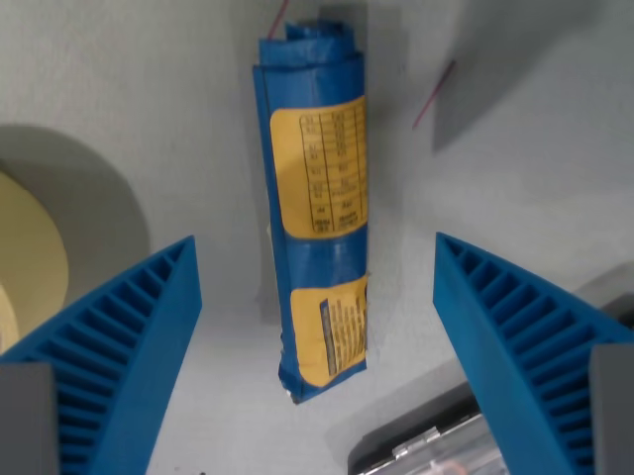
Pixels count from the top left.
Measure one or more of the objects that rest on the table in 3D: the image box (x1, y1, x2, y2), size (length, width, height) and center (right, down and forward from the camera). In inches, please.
1. blue rolled wrapper: [254, 21, 368, 403]; [5.9, 1.5, 1.2]; [0.0, -0.2, 9.3] in

